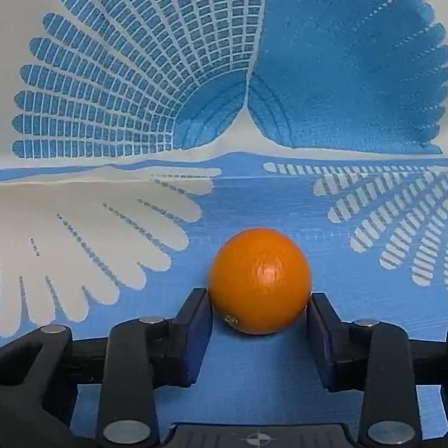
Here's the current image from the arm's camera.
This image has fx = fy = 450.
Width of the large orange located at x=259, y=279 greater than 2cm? Yep
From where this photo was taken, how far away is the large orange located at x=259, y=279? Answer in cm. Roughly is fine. 15cm
